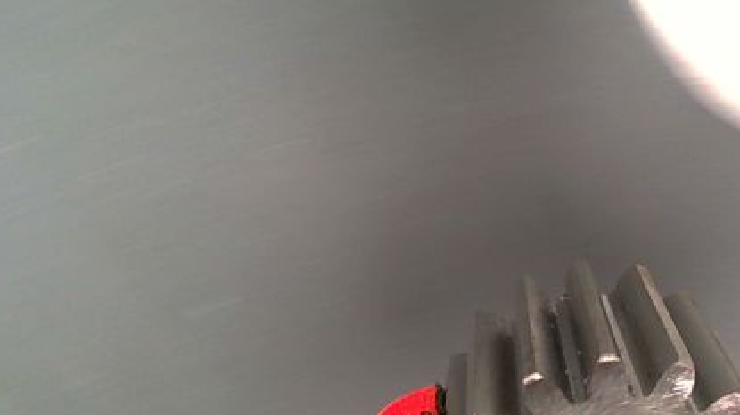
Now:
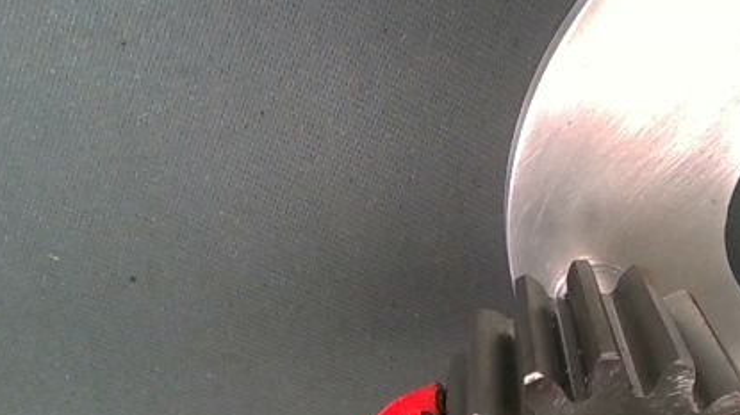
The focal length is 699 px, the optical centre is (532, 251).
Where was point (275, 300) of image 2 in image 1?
[484, 118]
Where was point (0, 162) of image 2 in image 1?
[233, 66]
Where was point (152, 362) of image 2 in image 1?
[399, 216]
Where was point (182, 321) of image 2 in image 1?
[413, 167]
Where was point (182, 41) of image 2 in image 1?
out of view
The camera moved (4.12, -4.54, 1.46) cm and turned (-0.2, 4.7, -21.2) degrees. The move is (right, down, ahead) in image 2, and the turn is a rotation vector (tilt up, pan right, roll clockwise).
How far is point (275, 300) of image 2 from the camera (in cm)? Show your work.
Match in image 1: (484, 118)
Lens distortion: small
Without the rotation = (484, 118) rotated by (0.2, -4.7, 21.2) degrees = (480, 96)
Parallax in x = 480 - 275 = 205 px
Pixels from centre = 480 - 532 = -52 px
Depth = (focal length * move right - pixels from centre * move ahead) / parallax = (699 * 4.12 - (-52) * 1.46) / 205 = (2879.88 - (-75.92)) / 205 = 2955.8 / 205 = 14.4 cm
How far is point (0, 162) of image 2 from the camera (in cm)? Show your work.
Match in image 1: (233, 66)
Lens distortion: too large to triangulate
Depth by eye ≈ 12.6 cm
